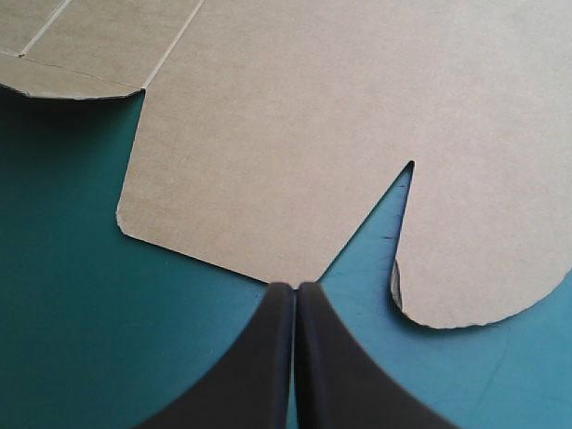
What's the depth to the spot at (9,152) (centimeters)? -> 27.4cm
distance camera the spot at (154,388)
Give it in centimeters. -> 21.6cm
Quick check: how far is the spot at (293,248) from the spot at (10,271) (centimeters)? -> 14.7cm
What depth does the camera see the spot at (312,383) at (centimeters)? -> 7.7cm
